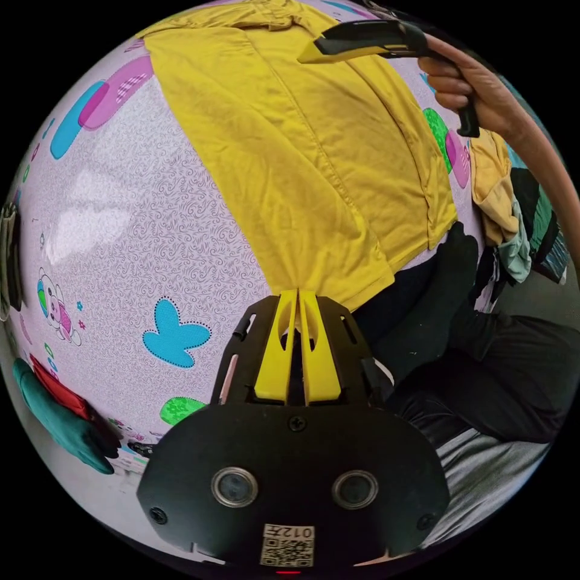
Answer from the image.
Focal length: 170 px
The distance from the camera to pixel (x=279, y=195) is 156mm.
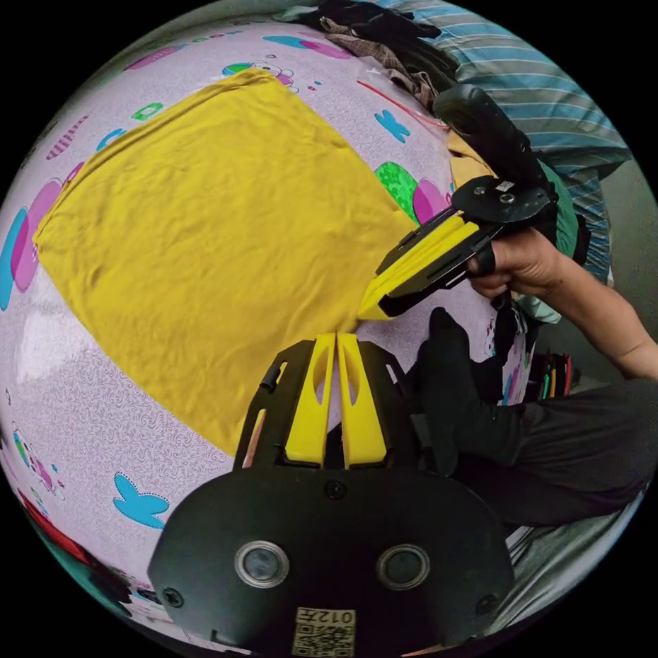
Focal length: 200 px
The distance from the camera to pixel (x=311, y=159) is 190mm.
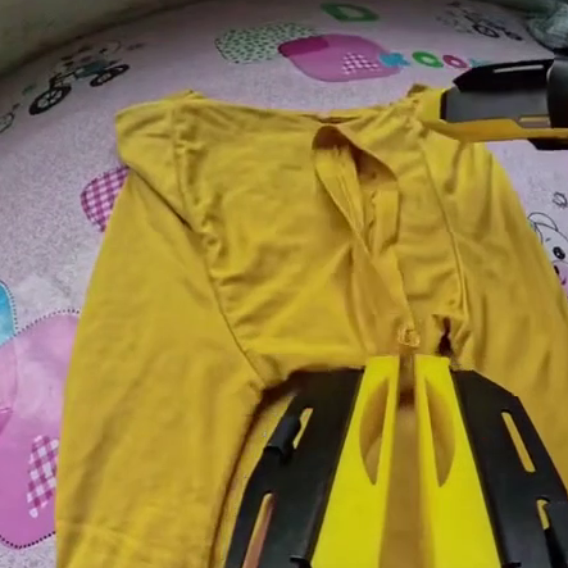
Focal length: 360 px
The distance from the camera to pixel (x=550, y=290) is 239mm.
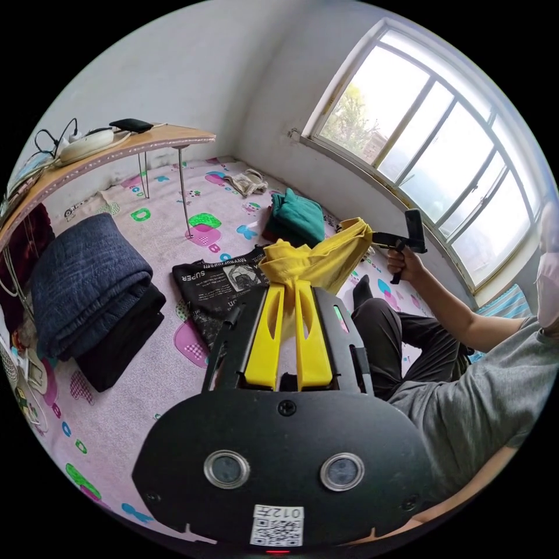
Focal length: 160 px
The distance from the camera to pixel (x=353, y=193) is 1342mm.
